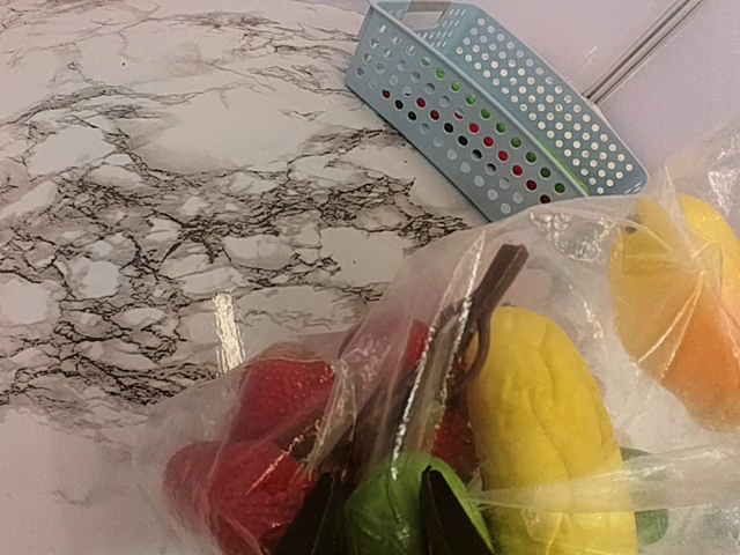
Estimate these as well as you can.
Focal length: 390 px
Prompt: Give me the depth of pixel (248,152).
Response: The distance from the camera to pixel (248,152) is 239 mm.

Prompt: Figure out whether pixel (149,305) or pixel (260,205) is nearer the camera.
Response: Between pixel (149,305) and pixel (260,205), the nearer to the camera turns out to be pixel (149,305).

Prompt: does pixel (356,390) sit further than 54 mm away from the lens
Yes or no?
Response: Yes.

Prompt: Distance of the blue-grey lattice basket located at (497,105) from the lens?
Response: The distance from the camera to the blue-grey lattice basket located at (497,105) is 238 mm.

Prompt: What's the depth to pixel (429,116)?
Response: Looking through the camera, pixel (429,116) is about 280 mm away.

